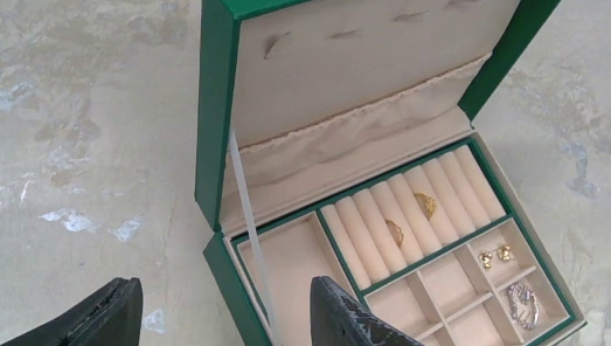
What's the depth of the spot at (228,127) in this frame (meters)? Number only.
0.237
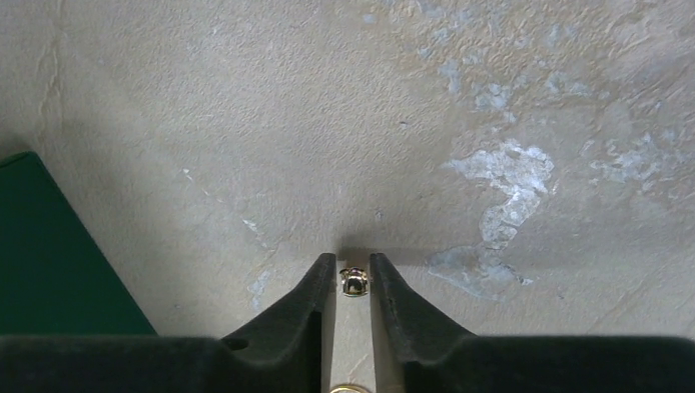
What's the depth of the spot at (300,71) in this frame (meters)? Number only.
0.131
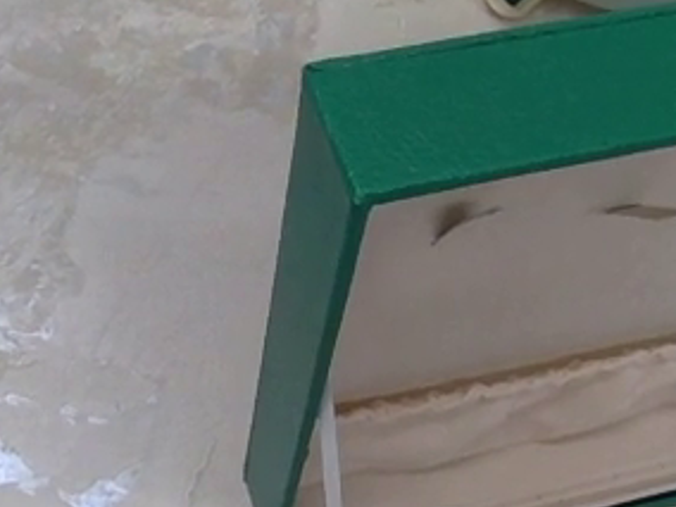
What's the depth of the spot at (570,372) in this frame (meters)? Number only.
0.279
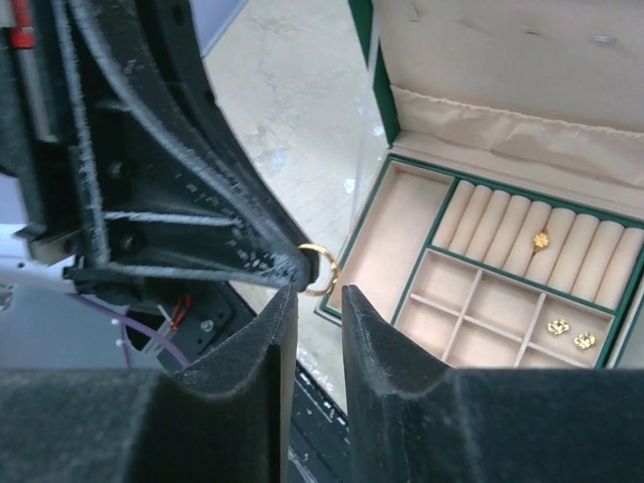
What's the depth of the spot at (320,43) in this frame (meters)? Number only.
0.557
